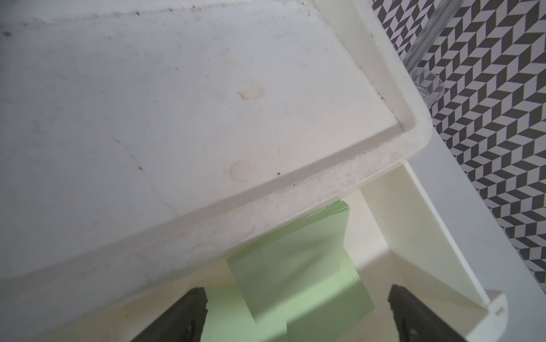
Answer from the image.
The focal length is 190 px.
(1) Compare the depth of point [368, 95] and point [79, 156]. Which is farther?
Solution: point [368, 95]
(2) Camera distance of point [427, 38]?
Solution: 52.3 cm
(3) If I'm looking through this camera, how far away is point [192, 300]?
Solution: 8.0 cm
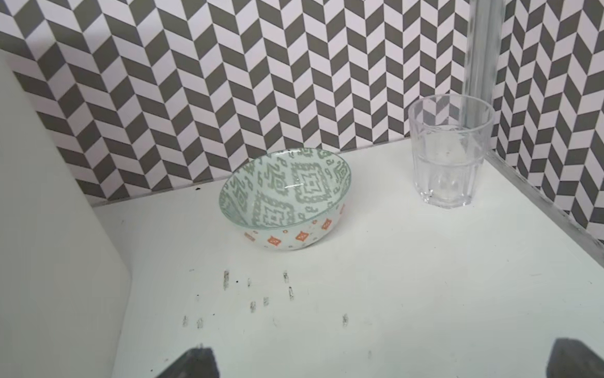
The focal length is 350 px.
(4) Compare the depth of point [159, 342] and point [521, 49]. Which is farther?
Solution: point [521, 49]
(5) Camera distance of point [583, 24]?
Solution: 29.7 cm
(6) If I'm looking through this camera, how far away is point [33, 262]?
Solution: 21.3 cm
